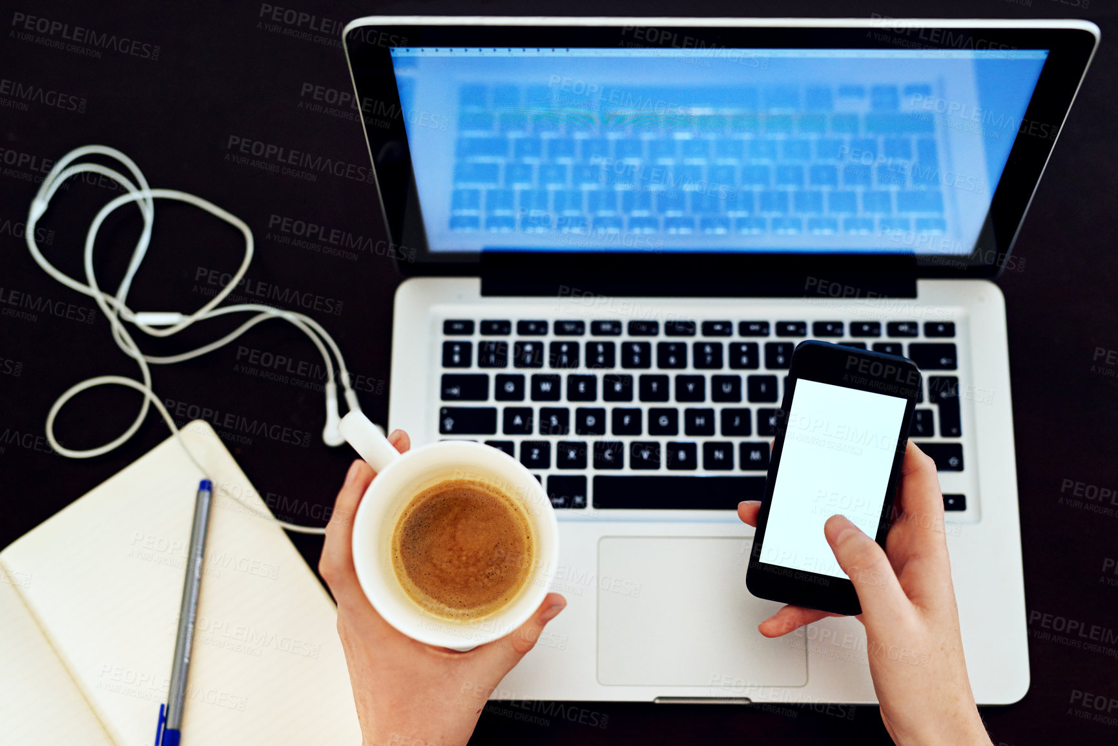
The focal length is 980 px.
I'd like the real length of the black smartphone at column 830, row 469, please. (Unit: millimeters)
126 mm
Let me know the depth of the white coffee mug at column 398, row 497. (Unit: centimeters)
43.0 cm
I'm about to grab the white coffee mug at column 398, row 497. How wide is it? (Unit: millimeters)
84 mm
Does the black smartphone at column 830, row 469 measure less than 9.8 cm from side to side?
Yep
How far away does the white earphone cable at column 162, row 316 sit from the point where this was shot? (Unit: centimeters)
52.4 cm
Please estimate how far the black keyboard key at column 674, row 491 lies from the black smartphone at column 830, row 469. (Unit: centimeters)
7.6 cm
